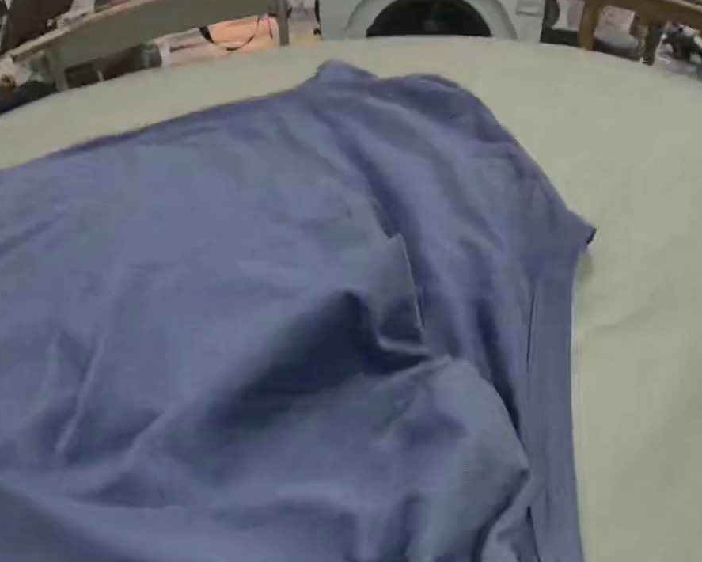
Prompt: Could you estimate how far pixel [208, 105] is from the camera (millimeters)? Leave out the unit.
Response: 501

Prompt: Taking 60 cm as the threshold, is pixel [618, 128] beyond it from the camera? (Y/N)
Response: N

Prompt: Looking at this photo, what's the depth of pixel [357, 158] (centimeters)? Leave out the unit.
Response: 29.4

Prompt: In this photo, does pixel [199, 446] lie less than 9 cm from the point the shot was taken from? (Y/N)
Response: N

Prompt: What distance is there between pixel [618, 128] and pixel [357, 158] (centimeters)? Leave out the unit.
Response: 28.0

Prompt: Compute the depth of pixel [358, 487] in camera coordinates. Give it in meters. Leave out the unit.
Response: 0.124

